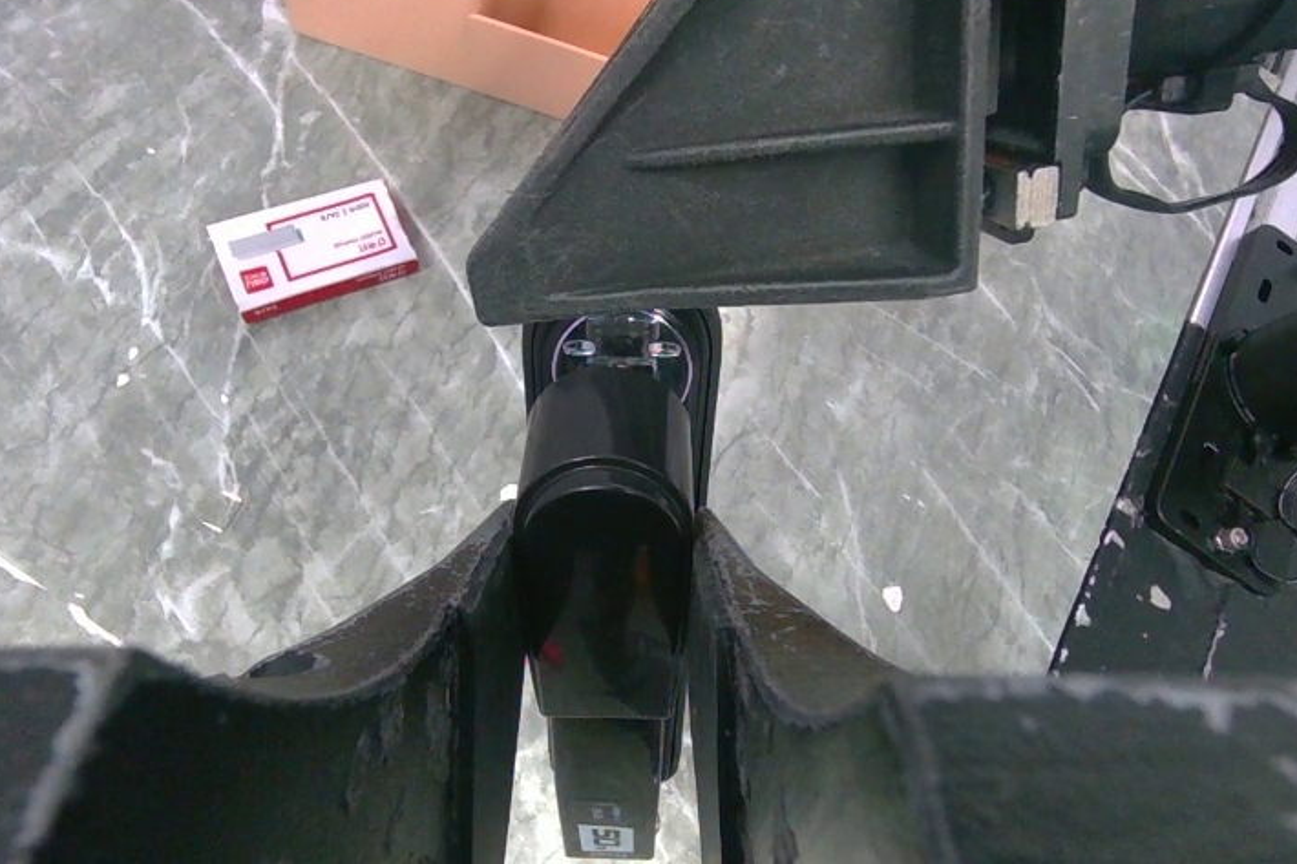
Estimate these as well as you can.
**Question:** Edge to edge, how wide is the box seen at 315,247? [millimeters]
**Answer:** About 41 millimeters.

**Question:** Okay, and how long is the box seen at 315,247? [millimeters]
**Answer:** About 67 millimeters.

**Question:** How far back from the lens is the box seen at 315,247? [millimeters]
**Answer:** About 301 millimeters.

